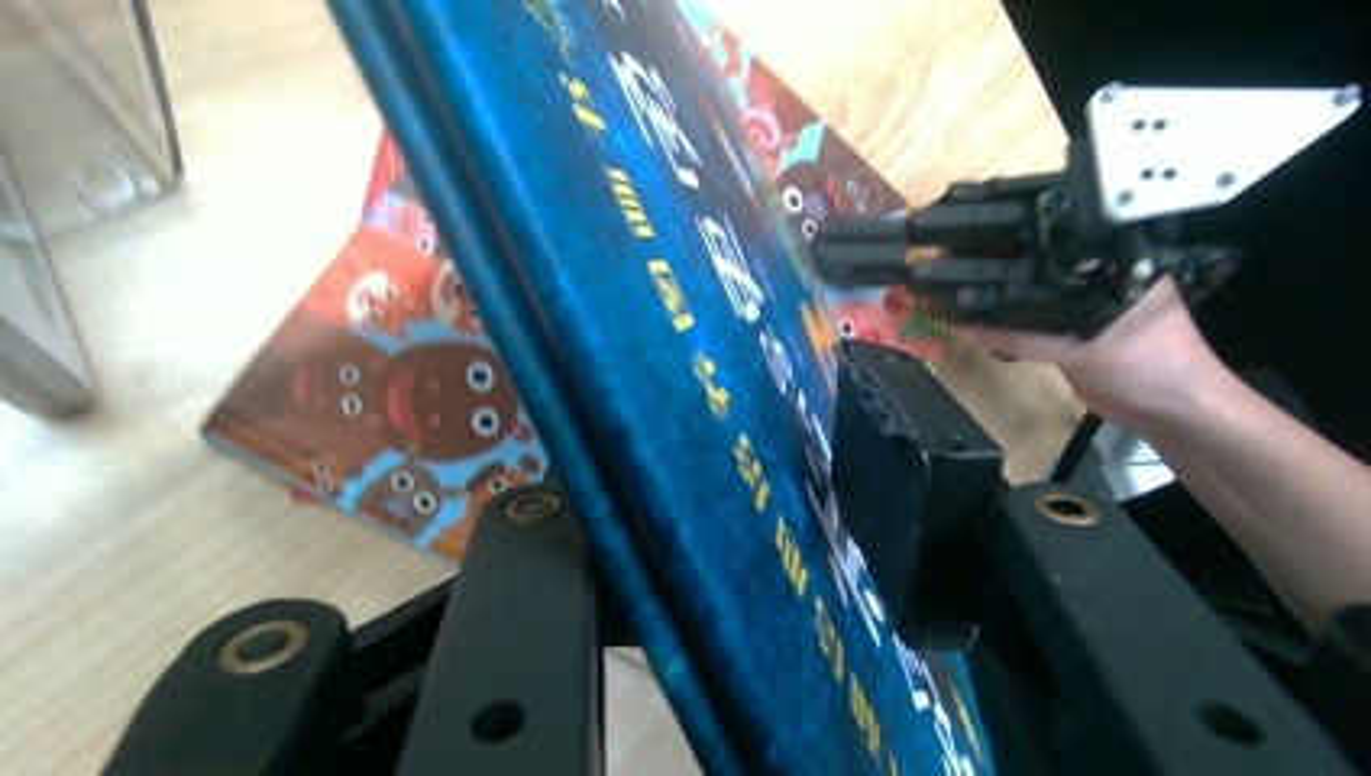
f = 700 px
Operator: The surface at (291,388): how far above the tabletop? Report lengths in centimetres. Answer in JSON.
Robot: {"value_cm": 2.1}
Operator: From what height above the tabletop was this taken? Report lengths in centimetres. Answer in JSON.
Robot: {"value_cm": 26.6}
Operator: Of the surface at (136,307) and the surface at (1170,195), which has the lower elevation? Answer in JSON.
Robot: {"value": "surface at (136,307)"}
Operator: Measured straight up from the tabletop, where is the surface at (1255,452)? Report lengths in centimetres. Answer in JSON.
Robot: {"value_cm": 12.6}
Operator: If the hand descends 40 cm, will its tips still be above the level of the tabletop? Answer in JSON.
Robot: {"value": false}
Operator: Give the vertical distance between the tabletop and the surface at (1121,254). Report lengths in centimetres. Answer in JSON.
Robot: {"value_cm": 13.1}
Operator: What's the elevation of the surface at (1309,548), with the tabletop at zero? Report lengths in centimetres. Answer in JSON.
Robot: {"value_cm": 12.9}
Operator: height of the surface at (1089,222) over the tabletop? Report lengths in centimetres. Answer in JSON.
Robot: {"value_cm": 12.8}
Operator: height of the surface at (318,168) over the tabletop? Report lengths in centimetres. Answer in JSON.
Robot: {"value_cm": 0.0}
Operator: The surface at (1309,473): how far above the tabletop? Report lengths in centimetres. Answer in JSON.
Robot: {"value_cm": 13.8}
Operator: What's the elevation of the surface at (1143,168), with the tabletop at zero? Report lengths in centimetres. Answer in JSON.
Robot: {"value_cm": 15.0}
